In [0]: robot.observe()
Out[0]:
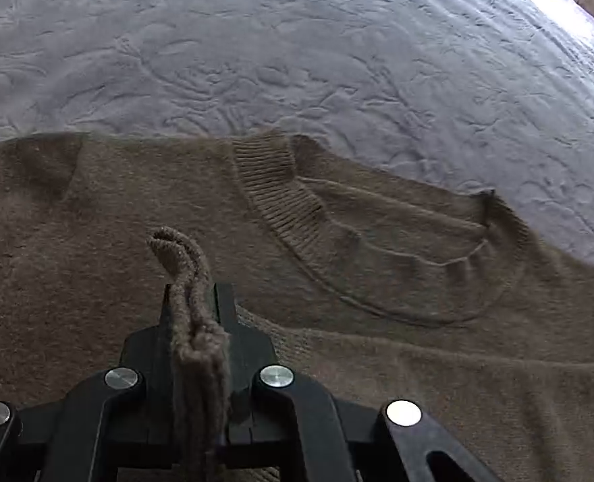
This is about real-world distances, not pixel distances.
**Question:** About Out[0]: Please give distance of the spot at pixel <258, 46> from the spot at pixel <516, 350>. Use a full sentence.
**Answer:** The spot at pixel <516, 350> lies at a distance from the spot at pixel <258, 46> of about 26.2 centimeters.

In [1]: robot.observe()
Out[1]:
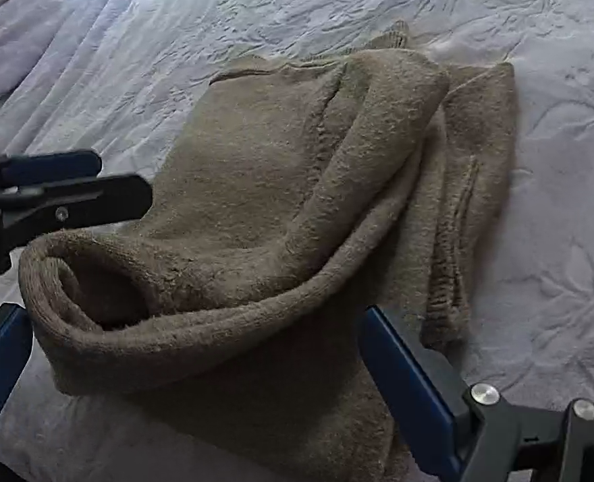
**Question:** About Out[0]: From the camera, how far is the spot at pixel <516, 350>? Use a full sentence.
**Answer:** Measured from the camera, the spot at pixel <516, 350> is 18.6 centimeters away.

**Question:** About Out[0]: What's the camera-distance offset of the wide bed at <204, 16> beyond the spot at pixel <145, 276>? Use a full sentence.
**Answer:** The camera's distance to the wide bed at <204, 16> is greater than its distance to the spot at pixel <145, 276> by 14.5 centimeters.

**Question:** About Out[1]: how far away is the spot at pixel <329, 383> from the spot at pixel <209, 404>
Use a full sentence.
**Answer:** The distance of the spot at pixel <209, 404> from the spot at pixel <329, 383> is about 7.4 centimeters.

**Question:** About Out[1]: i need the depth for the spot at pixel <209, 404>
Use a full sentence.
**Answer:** Relative to the camera, the spot at pixel <209, 404> sits at a depth of 21.4 centimeters.

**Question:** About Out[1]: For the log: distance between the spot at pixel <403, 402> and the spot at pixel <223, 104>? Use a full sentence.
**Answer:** The segment joining the spot at pixel <403, 402> and the spot at pixel <223, 104> has a length of 27.2 centimeters.

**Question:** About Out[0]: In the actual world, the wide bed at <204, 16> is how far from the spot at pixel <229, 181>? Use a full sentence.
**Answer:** distance from the wide bed at <204, 16> to the spot at pixel <229, 181> is roughly 18.7 centimeters

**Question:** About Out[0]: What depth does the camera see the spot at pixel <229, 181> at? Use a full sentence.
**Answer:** The distance from the camera to the spot at pixel <229, 181> is 19.5 centimeters.

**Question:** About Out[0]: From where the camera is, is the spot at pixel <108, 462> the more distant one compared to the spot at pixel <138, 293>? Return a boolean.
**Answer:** false

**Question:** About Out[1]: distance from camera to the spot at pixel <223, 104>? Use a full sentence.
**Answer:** The spot at pixel <223, 104> has a depth from the camera of 30.9 centimeters.

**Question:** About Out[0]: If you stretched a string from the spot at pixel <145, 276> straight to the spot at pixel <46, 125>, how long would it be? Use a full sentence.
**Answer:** The spot at pixel <145, 276> and the spot at pixel <46, 125> sit about 12.0 centimeters from each other.

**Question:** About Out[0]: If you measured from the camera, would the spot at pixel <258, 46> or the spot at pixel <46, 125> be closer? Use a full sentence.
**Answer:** The spot at pixel <258, 46> and the spot at pixel <46, 125> differ in depth, and the closer of them is the spot at pixel <46, 125>.

